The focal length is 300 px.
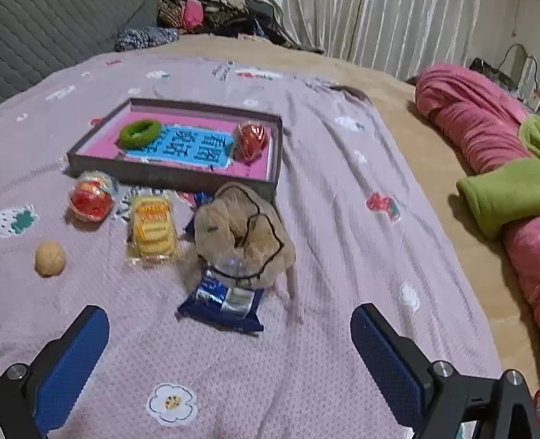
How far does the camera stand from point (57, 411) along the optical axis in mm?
53

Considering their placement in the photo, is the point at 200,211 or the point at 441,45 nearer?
the point at 200,211

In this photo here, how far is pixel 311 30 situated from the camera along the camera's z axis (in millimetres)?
2244

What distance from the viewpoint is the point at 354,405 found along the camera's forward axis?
0.193 metres

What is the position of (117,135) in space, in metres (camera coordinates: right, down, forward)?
(-0.259, -0.146, 0.445)

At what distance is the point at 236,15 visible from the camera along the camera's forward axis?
5.452ft

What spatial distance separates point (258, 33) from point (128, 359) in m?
2.228

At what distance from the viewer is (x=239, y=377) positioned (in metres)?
0.198

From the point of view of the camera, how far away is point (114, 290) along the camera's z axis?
227mm

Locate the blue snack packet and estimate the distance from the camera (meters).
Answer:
[224, 301], 0.222 meters

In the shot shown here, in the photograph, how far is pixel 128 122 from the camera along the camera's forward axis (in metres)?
0.484

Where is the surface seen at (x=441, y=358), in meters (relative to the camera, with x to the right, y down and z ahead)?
(0.171, 0.132, 0.230)

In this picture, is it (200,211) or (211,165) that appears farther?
(211,165)

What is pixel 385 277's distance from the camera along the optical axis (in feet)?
0.986

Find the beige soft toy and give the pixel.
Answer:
(244,241)

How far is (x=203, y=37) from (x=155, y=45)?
1.392 ft

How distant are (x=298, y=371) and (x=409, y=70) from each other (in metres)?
3.056

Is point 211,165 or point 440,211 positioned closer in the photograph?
point 211,165

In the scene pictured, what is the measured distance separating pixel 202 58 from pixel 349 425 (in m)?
1.031
